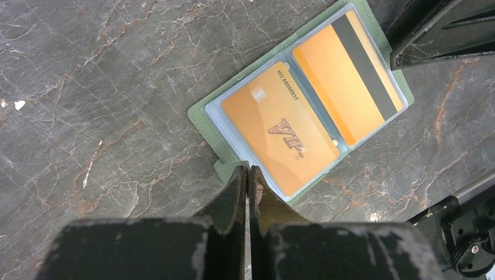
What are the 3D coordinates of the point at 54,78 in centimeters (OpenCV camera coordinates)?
(-12.2, -3.9, 15.5)

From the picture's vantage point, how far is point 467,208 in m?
0.244

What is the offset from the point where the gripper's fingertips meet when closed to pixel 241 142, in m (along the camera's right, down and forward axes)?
(-0.005, -0.017, 0.028)

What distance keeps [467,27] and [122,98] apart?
224 millimetres

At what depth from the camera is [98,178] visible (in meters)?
0.166

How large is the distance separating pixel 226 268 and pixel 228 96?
134 millimetres

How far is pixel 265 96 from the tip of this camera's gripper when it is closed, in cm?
5.9

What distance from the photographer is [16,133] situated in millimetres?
152

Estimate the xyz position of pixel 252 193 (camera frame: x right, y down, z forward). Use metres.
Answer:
(0.000, 0.021, 0.099)

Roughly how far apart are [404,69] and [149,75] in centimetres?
20.7

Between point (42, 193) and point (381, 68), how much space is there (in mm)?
251

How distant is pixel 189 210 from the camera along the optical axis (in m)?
0.183

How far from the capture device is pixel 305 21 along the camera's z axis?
7.50 inches

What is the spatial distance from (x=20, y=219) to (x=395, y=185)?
28.3 cm

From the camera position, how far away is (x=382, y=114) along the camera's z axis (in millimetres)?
197

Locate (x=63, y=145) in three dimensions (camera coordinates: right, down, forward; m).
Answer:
(-0.119, 0.003, 0.159)

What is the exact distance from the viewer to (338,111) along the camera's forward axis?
18.9 cm

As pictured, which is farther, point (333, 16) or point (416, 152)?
point (416, 152)

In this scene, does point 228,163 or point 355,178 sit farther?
point 355,178

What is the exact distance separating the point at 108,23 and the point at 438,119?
0.278 meters

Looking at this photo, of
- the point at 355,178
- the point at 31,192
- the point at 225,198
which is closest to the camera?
the point at 225,198

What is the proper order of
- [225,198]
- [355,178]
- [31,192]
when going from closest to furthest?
[225,198]
[31,192]
[355,178]

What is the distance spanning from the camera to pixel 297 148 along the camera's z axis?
18.5 centimetres

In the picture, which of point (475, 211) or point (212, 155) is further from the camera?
point (475, 211)

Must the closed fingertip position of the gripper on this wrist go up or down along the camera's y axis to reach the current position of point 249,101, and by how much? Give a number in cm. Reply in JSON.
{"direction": "up", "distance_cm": 4.6}

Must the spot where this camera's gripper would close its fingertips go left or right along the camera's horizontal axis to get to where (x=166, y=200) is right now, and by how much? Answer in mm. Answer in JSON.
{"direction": "left", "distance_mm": 58}

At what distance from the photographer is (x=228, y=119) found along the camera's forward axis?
6.89 inches
